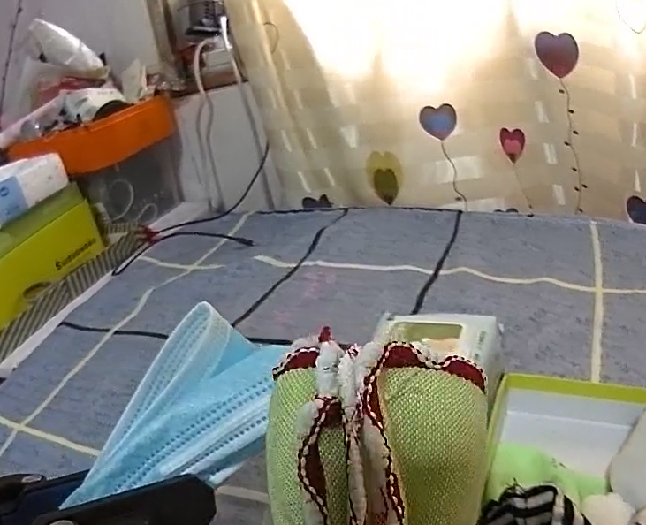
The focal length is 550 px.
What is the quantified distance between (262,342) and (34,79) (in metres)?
0.688

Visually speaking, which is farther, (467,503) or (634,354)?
(634,354)

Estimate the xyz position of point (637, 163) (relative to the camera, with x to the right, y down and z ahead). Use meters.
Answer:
(0.392, -0.150, 0.613)

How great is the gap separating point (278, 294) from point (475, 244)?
8.85 inches

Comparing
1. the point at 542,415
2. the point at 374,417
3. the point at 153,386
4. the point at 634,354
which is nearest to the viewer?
the point at 374,417

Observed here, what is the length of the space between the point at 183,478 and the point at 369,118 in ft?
2.113

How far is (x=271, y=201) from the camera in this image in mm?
828

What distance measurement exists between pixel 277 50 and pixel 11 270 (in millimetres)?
474

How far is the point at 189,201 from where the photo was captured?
39.90 inches

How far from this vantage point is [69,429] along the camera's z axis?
444 mm

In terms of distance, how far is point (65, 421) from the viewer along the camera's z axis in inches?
17.99

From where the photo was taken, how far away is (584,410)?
32.1 cm

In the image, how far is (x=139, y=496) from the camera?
0.129 m

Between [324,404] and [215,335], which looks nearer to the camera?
[324,404]

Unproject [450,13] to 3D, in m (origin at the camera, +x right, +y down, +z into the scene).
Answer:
(0.153, -0.336, 0.651)

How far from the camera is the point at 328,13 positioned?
693 mm

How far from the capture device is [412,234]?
25.51 inches

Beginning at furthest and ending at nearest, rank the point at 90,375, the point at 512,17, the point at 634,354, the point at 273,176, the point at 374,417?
the point at 273,176 > the point at 512,17 > the point at 90,375 > the point at 634,354 > the point at 374,417

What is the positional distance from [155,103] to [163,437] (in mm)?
832

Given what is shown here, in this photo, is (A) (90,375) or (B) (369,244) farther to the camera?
(B) (369,244)

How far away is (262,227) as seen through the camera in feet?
2.487

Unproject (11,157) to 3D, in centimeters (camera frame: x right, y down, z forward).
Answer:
(-54.6, -21.9, 84.6)

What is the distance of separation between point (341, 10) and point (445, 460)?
694 mm
